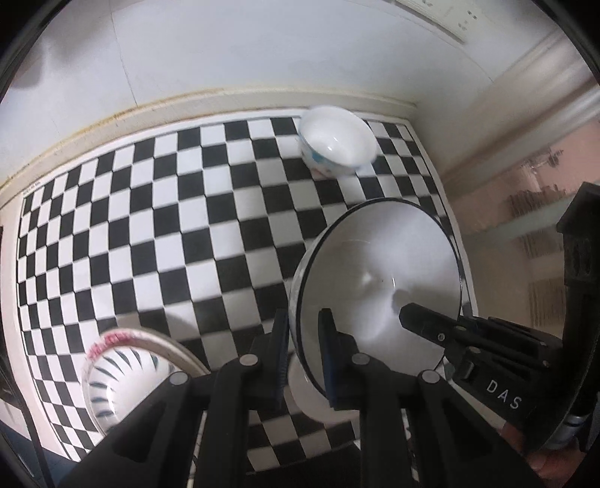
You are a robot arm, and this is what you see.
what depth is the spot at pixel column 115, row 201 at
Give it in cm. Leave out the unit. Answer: 25.0
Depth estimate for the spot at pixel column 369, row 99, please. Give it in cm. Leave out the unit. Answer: 35.0
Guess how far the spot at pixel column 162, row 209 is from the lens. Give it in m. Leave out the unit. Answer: 0.267
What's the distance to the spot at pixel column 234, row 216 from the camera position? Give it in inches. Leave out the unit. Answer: 11.4
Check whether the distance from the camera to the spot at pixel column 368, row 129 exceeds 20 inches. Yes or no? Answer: No
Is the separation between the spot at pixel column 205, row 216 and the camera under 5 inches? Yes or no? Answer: No
